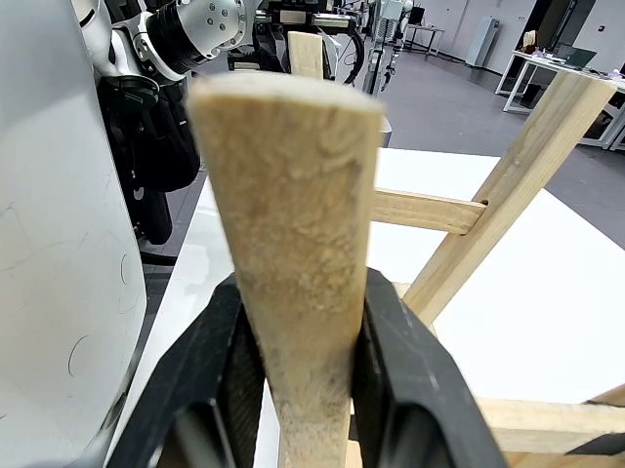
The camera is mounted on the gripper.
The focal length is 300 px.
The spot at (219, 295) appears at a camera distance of 72 mm.
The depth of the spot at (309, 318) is 62 mm.
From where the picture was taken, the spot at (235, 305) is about 68 mm away.
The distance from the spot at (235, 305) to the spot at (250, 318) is 5 mm.
